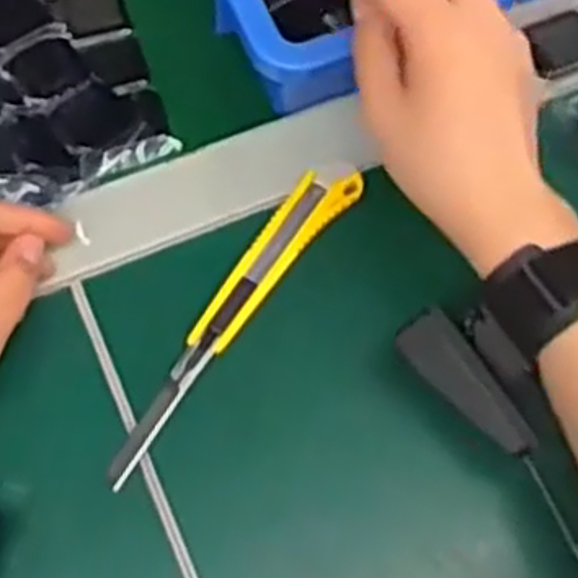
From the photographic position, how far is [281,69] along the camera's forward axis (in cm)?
45.4

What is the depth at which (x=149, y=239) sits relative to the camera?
1.616 feet

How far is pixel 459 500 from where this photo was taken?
1.629ft

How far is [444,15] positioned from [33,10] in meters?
0.225

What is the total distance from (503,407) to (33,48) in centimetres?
28.4

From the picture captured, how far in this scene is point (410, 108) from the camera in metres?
0.420

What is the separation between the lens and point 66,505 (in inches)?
21.48

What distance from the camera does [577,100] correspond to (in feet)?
1.720

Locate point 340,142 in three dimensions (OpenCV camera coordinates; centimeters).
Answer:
(2.5, -7.1, 50.8)

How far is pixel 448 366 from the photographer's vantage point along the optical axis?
44.4 cm

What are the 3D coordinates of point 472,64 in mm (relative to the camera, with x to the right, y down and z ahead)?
(72, -88, 410)

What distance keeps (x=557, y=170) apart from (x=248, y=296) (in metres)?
0.167

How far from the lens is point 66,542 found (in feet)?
1.779

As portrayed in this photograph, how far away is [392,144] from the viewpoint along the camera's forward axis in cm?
42.5

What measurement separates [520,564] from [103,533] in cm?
21.1

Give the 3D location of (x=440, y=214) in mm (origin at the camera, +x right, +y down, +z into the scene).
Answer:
(61, -30, 425)

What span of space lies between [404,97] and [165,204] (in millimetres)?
137
